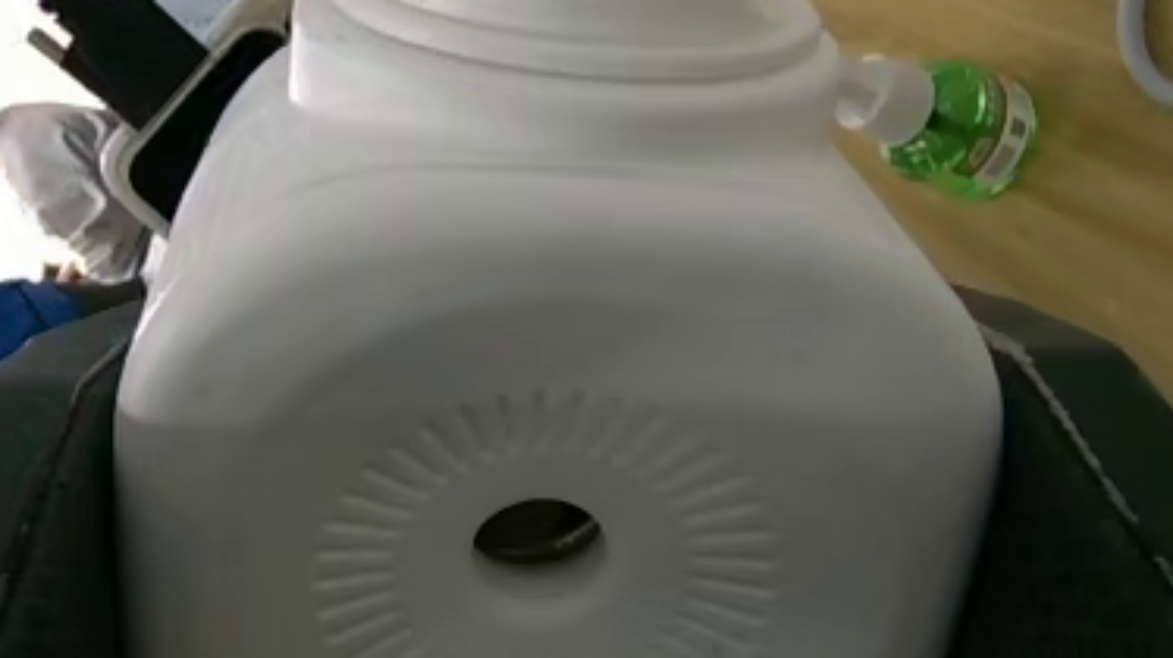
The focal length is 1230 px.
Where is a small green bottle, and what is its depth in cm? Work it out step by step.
Position in the image: (951, 126)
Opposite edges: (910, 178), (954, 60)
Apparent size = √((954 − 910)² + (178 − 60)²) = 126 px
Physical size ≈ 4.0 cm
Distance = focal length × physical size ÷ apparent size = 1230 × 4.0 ÷ 126 = 39.0 cm
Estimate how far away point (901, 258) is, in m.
0.072
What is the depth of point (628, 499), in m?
0.075
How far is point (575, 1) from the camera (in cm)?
7.1
